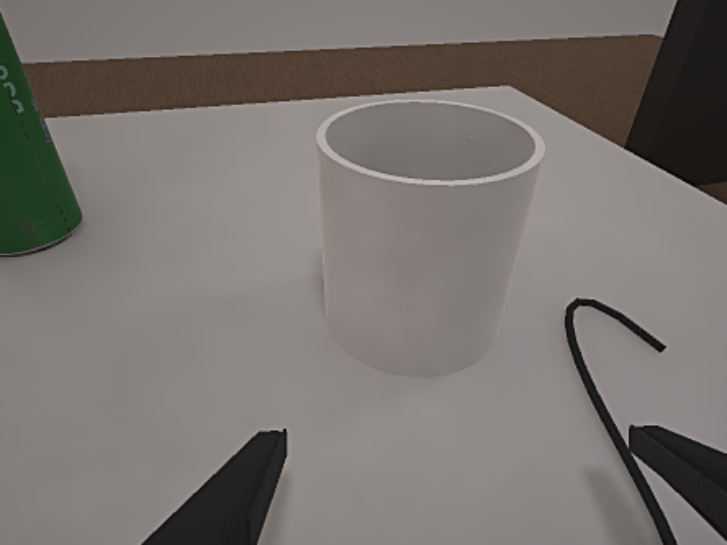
### Can you tell if pixel <126, 337> is closer to the camera than the mug at <421, 238>?
A. No B. Yes
A.

### How far away does pixel <606, 259> sit from the point where this was shot?
A. 154 mm B. 243 mm
B.

### Could you check if pixel <418, 270> is closer to the camera than 310 mm?
A. No B. Yes
B.

### Would pixel <307, 383> be farther from the viewpoint than pixel <208, 175>?
A. No B. Yes
A.

### which of pixel <547, 427> and pixel <280, 526> does the camera see from farther away
A. pixel <547, 427> B. pixel <280, 526>
A.

### The mug at <421, 238> to pixel <307, 383>, how far?
A. 147 mm B. 75 mm C. 286 mm D. 558 mm
B.

### How much is the distance from pixel <547, 427> to pixel <418, 270>?
A. 74 mm B. 37 mm
A.

